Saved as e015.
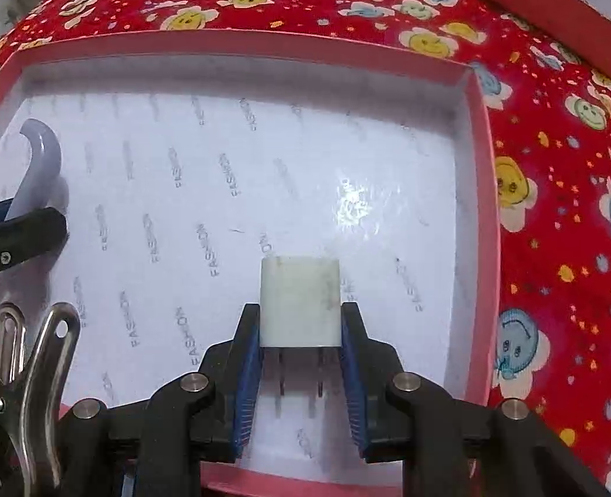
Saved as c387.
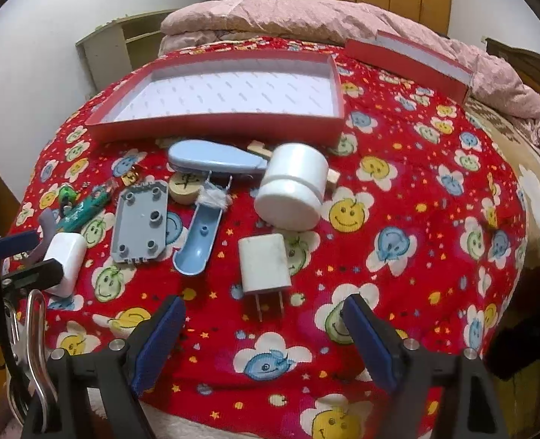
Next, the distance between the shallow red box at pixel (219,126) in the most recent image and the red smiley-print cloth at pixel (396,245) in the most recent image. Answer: Around 0.168 m.
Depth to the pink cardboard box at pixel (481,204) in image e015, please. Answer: Around 0.125 m.
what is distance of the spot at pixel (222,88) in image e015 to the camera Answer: Around 0.169 m.
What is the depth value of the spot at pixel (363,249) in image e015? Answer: Around 0.141 m.
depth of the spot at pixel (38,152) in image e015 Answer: Around 0.124 m.
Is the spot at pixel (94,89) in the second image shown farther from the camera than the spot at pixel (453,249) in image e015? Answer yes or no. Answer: Yes.
